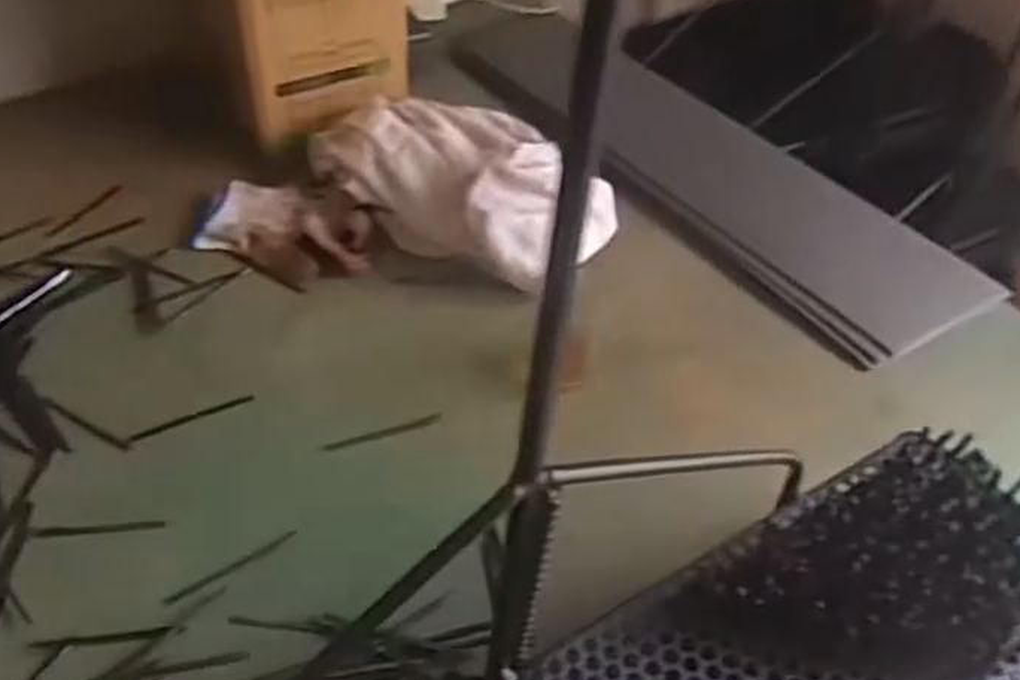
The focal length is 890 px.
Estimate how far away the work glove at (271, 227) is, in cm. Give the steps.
Edge pixels: (196, 230), (369, 240)
Actual size ≈ 16.0 cm
Size in the image = √((369 − 196)² + (240 − 230)²) = 173 px
Distance from the camera = focal length × actual size / size in the image = 890 × 16.0 / 173 = 82.3 cm
